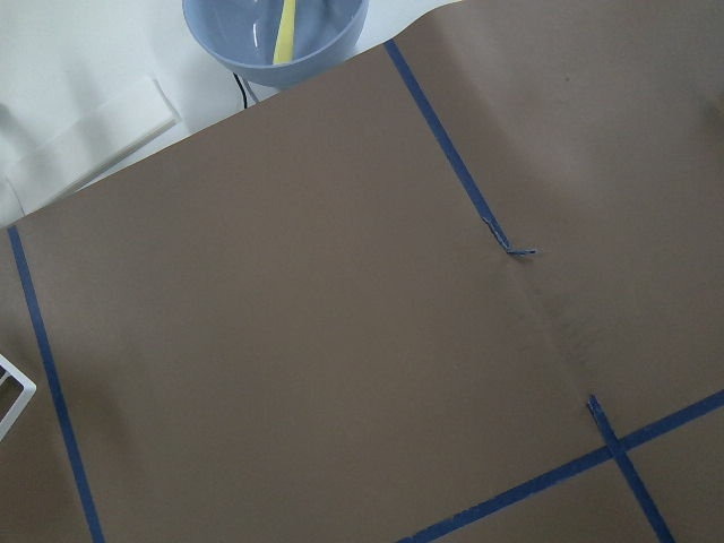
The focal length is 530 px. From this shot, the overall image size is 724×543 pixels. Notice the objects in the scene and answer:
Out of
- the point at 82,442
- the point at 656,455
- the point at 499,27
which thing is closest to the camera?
the point at 656,455

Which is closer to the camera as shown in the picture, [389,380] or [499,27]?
[389,380]

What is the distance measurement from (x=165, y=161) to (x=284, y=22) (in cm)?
21.3

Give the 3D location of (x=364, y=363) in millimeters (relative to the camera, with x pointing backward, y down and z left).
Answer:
(-428, 73, -2)

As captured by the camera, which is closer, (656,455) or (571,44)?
(656,455)

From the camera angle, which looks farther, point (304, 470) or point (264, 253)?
point (264, 253)

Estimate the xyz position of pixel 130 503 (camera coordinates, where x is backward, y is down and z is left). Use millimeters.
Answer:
(-429, 187, 189)

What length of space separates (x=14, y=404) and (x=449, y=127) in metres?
0.448

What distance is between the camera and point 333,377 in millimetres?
429

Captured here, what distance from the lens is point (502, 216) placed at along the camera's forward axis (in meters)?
0.440

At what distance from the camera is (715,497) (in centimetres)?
37.3

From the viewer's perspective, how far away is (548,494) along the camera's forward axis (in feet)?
1.275

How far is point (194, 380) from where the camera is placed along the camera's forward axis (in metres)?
0.445

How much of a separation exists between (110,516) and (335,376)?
21.7cm

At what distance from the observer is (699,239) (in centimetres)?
41.4

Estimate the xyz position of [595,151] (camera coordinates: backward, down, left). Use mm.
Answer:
(-442, -104, -196)

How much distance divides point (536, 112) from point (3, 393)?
52.9 cm

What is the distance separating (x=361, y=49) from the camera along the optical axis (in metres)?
0.581

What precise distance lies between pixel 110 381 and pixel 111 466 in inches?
2.76

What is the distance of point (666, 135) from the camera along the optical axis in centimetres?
43.6

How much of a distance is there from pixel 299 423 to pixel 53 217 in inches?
12.13

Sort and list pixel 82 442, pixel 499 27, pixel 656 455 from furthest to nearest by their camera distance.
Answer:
pixel 499 27
pixel 82 442
pixel 656 455

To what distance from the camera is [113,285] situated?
47.5 centimetres
